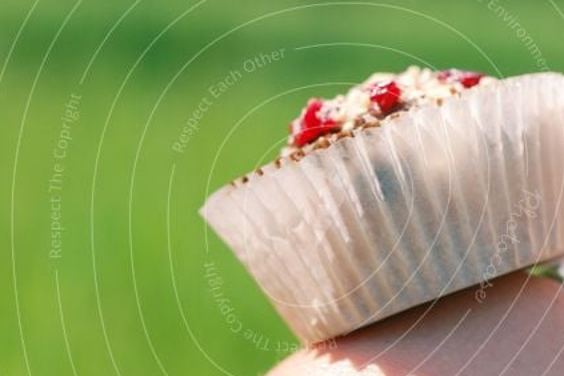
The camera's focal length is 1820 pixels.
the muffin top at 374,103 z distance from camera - 13 inches
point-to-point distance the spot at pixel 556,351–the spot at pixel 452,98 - 2 inches
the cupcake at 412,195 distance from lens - 12 inches
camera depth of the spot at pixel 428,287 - 12 inches
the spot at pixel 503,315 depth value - 12 inches
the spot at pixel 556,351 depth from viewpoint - 12 inches
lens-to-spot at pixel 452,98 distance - 12 inches
